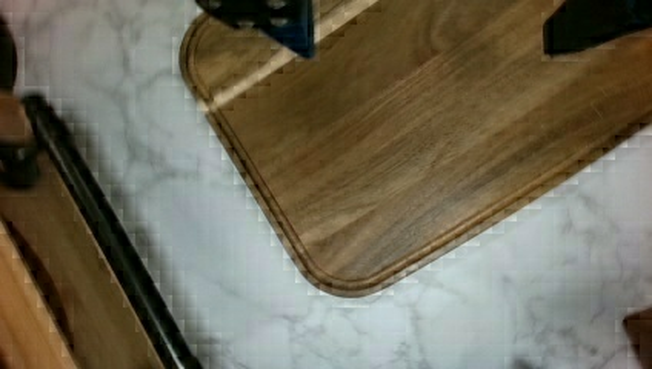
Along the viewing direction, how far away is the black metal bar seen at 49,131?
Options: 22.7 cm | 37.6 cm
37.6 cm

